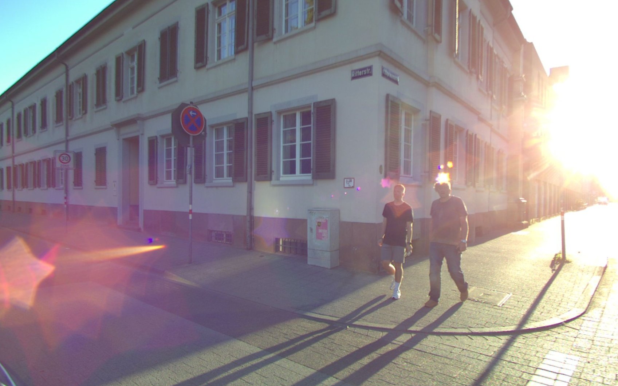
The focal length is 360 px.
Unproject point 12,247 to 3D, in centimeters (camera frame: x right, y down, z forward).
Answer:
(-887, 159, 1055)

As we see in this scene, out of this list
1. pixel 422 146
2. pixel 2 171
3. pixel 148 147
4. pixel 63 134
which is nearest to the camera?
pixel 422 146

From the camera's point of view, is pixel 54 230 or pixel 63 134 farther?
pixel 63 134

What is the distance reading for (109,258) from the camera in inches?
345

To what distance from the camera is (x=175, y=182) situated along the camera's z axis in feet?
38.7

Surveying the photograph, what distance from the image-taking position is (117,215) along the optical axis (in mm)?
14313

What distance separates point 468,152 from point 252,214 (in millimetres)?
6671

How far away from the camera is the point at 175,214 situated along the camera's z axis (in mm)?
11445

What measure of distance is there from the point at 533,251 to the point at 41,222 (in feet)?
67.3

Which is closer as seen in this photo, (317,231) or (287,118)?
(317,231)

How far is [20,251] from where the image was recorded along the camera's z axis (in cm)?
983

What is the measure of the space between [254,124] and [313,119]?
154cm

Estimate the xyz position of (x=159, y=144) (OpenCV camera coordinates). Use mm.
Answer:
(-5112, -1597, 12298)

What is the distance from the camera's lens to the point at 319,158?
7.70 meters

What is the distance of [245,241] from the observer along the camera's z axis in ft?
30.6

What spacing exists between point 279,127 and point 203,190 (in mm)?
3276

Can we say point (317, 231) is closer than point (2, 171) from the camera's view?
Yes

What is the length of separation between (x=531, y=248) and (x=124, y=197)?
14.1 metres

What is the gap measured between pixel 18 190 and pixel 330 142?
26881 mm

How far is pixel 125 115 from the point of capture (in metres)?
13.9

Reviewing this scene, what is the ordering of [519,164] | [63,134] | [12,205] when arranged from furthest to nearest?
[12,205] → [63,134] → [519,164]

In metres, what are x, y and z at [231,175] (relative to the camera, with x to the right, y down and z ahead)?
(-2.29, -0.49, 10.69)

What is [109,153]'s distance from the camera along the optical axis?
581 inches
